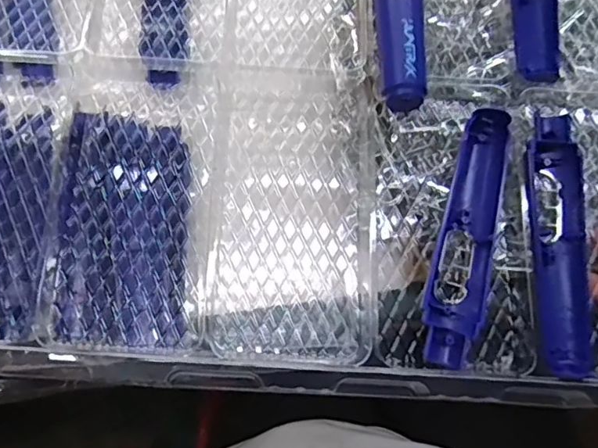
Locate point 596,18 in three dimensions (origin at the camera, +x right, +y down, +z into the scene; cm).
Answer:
(23.5, -16.3, 42.1)

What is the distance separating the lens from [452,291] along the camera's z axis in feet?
1.20

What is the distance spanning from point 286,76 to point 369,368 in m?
0.21

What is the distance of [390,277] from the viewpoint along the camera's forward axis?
1.212ft

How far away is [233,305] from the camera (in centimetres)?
34.8

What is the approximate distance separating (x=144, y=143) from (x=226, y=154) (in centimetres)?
5.9

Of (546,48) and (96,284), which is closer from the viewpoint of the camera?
(96,284)

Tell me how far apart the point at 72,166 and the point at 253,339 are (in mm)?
171

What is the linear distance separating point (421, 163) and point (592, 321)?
0.15 metres

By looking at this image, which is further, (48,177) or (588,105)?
(588,105)

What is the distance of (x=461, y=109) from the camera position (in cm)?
39.8

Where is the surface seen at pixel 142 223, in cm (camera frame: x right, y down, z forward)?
(-10.8, -0.1, 35.1)

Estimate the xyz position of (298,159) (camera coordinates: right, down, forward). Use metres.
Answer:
(-0.001, -0.046, 0.372)

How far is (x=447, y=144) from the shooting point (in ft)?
1.30

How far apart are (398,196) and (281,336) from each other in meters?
0.13

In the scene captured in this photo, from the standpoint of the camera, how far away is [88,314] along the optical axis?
1.088ft

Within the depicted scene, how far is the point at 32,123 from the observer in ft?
1.17

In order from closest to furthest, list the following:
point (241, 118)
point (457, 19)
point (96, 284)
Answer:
point (96, 284) → point (241, 118) → point (457, 19)

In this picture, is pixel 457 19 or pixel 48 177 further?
pixel 457 19

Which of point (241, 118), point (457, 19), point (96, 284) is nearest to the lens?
point (96, 284)

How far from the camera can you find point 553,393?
0.35 metres

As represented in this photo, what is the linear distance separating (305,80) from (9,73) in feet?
0.73

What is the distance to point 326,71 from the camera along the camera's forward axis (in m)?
0.39
